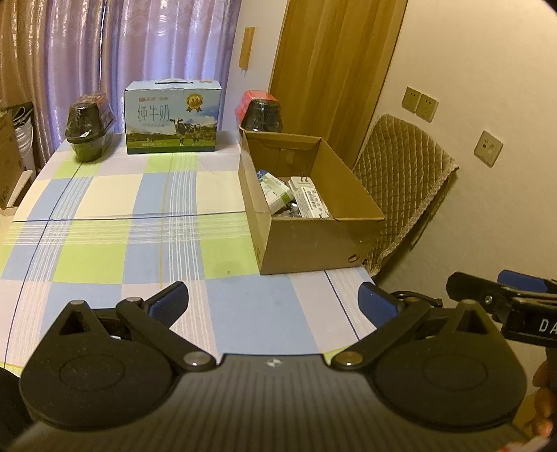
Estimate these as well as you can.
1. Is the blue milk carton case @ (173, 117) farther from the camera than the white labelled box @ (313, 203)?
yes
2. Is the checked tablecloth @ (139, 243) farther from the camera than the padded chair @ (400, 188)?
no
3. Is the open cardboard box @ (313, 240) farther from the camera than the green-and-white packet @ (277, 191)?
no
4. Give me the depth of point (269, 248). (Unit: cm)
Around 41.4 centimeters.
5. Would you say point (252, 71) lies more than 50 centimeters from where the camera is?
yes
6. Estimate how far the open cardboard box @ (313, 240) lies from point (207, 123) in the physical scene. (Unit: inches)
Looks like 19.5 inches.
